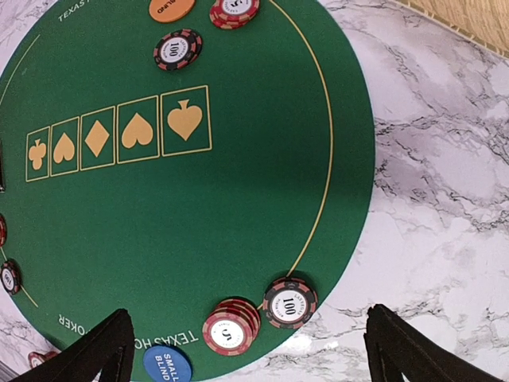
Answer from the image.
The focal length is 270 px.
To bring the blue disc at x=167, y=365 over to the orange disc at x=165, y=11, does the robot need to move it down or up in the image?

up

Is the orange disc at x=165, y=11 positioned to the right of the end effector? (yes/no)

No.

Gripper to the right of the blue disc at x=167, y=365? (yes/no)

Yes.

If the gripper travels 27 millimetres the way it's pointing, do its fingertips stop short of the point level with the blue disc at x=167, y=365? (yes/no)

Yes.

